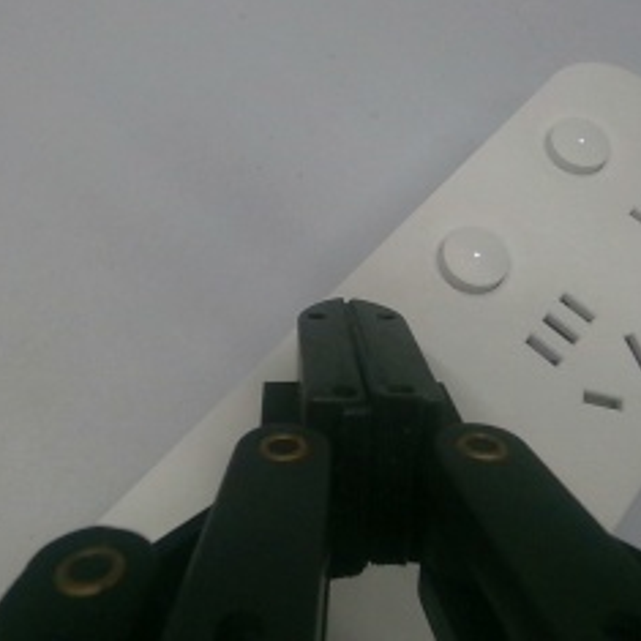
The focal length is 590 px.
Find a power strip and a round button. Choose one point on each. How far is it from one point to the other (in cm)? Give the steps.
Power strip: at (576, 271), depth: about 12.2 cm
Round button: at (576, 140), depth: about 13.3 cm
Difference in the image plane: about 3.1 cm
Depth difference = 13.3 - 12.2 = 1.1 cm
Straight-line distance = sqrt(difference in the image plane^2 + depth difference^2) = sqrt(3.1^2 + 1.1^2) = 3.3 cm
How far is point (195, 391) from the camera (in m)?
0.14
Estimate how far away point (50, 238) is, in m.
0.15
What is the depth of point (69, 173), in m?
0.16
